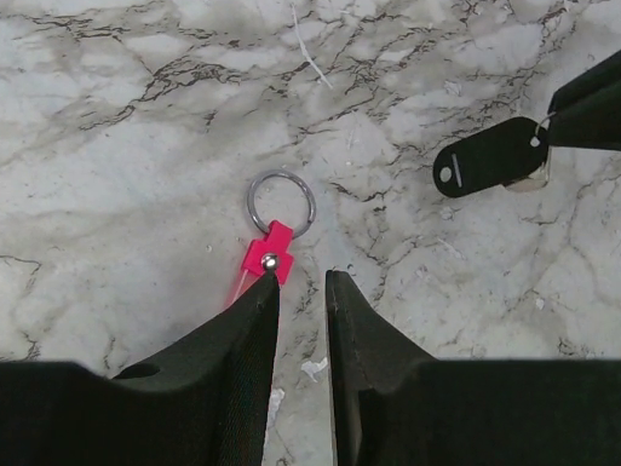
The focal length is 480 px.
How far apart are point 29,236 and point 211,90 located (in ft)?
0.287

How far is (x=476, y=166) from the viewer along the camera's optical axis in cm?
16.4

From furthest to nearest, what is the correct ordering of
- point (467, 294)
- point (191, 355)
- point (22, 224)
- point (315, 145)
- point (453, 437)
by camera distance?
1. point (467, 294)
2. point (315, 145)
3. point (22, 224)
4. point (191, 355)
5. point (453, 437)

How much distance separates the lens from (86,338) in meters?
0.166

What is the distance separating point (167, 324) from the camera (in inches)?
6.96

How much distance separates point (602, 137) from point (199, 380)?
14.4 cm

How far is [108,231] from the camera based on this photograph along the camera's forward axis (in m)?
0.174

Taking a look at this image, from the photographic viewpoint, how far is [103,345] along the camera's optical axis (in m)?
0.168

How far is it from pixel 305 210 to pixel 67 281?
0.310ft

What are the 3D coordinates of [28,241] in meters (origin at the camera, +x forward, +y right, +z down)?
(0.164, -0.096, 0.003)

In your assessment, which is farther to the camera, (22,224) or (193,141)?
(193,141)

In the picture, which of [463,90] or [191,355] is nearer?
[191,355]

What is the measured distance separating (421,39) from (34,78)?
0.179 m

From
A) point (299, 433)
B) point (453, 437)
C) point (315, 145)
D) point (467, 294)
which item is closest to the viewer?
point (453, 437)

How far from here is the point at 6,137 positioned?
16.6 cm

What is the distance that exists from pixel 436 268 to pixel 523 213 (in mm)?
67

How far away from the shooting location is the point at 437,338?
220 millimetres

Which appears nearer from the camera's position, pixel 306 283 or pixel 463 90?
pixel 306 283

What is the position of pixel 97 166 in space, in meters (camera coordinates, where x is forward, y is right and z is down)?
(0.175, -0.078, -0.024)

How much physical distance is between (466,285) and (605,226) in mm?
114

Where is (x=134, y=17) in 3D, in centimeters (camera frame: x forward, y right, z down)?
(18.8, -7.0, -8.6)

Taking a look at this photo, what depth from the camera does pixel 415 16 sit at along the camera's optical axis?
9.58 inches

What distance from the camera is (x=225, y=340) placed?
89 mm
